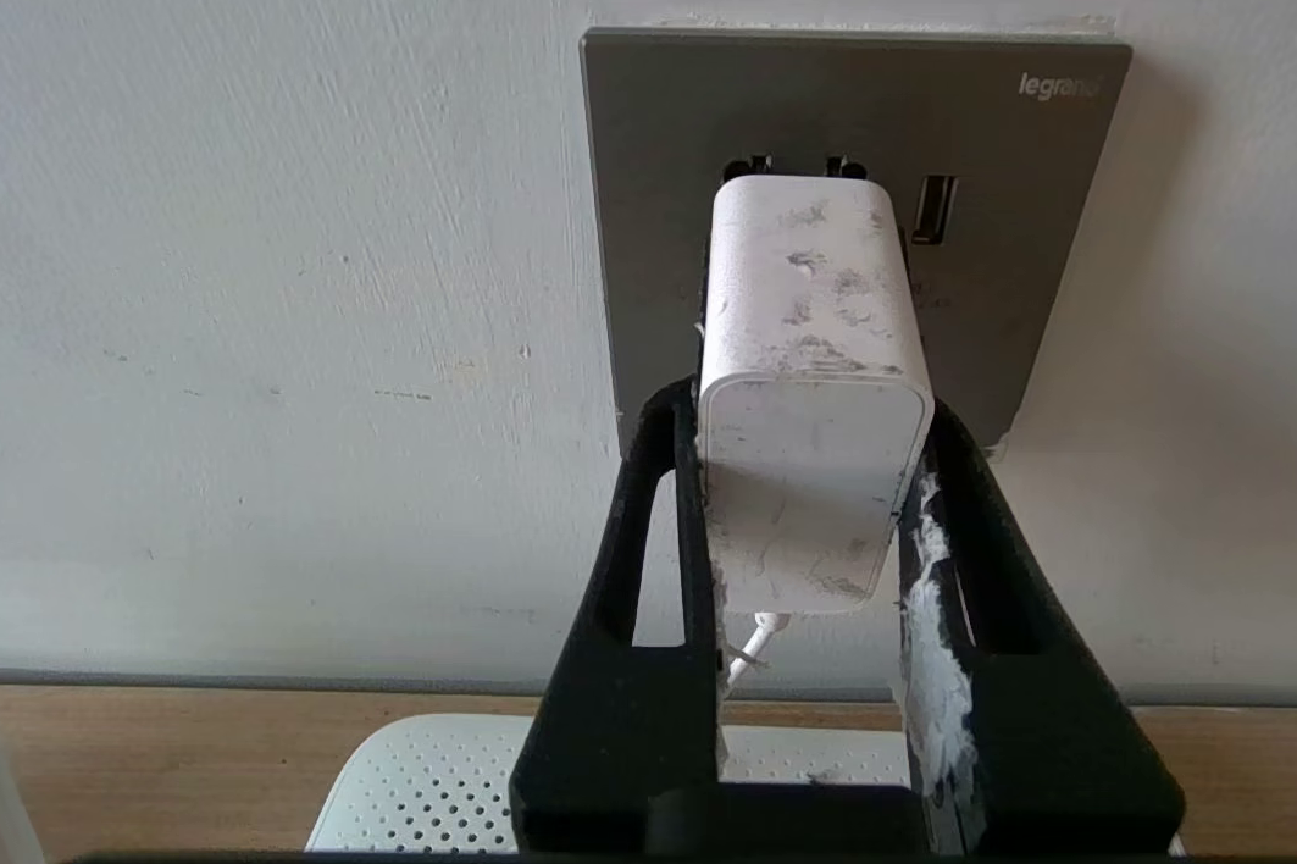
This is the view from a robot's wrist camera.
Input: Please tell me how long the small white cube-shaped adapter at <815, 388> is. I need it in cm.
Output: 7.3 centimetres.
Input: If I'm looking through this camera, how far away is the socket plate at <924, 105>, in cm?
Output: 14.1 centimetres.
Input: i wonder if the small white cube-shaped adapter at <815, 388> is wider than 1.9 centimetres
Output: Yes.
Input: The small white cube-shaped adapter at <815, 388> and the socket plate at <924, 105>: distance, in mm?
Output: 69 millimetres.
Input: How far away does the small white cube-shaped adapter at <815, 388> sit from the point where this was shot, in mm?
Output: 104 millimetres.
